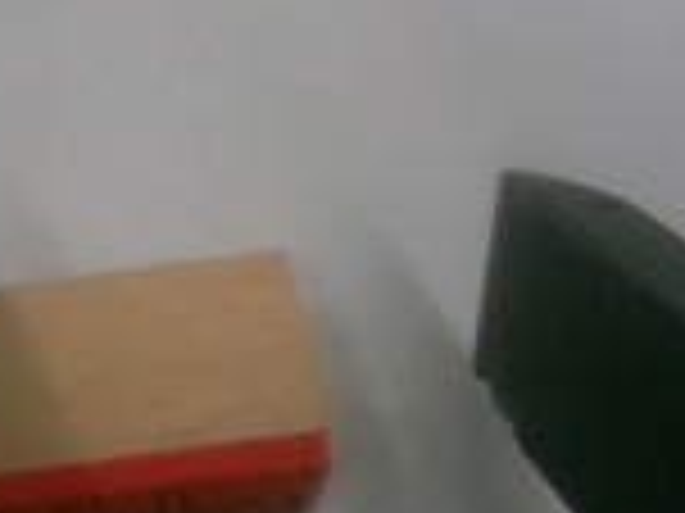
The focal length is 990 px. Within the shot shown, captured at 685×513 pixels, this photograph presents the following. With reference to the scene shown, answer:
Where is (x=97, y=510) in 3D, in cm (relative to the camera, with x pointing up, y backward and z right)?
(-2.5, -9.7, -2.4)

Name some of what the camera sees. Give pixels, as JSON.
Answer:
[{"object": "red-orange band", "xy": [147, 465]}]

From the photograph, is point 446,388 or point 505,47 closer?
point 446,388

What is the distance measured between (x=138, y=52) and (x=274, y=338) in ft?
0.17

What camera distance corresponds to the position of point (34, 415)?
9.6 cm

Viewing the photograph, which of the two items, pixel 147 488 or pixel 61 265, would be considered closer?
pixel 147 488

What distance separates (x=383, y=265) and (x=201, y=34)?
41 mm

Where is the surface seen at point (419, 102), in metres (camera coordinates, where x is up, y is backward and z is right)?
(0.020, -0.135, 0.010)

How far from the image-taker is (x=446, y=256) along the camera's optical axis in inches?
4.95

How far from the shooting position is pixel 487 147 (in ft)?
0.44

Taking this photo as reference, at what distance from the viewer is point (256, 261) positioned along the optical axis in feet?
0.35

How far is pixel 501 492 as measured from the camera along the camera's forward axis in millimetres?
114

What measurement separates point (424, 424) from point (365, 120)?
0.04m

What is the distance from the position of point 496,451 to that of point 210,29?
0.07 meters

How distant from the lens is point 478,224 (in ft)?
0.42

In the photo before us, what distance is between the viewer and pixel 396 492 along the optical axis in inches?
4.41

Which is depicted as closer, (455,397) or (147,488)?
(147,488)

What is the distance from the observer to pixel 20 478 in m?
0.09
